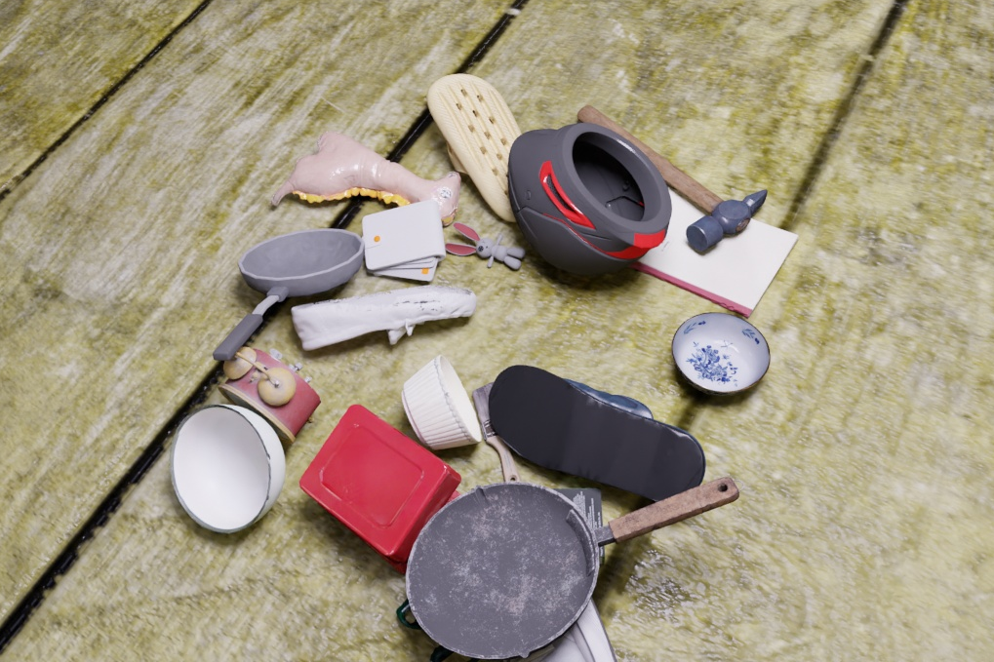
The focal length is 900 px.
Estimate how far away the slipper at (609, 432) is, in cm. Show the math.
Edges: (487, 400), (704, 471)
Real span parallel to the image plane ≈ 26.9 cm
Span in the image = √((704 - 487)² + (471 - 400)²) = 228 px
Depth = focal length × real span / span in the image = 900 × 26.9 / 228 = 106.2 cm
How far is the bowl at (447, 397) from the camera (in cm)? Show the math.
Edges: (432, 359), (474, 444)
Real span parallel to the image plane ≈ 11.5 cm
Span in the image = √((474 - 432)² + (444 - 359)²) = 95 px
Depth = focal length × real span / span in the image = 900 × 11.5 / 95 = 108.9 cm
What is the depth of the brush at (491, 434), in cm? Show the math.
Edges: (480, 387), (509, 482)
Real span parallel to the image plane ≈ 12.2 cm
Span in the image = √((509 - 480)² + (482 - 387)²) = 99 px
Depth = focal length × real span / span in the image = 900 × 12.2 / 99 = 110.9 cm
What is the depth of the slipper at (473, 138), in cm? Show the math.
Edges: (443, 76), (515, 222)
Real span parallel to the image plane ≈ 24.3 cm
Span in the image = √((515 - 443)² + (222 - 76)²) = 163 px
Depth = focal length × real span / span in the image = 900 × 24.3 / 163 = 134.2 cm
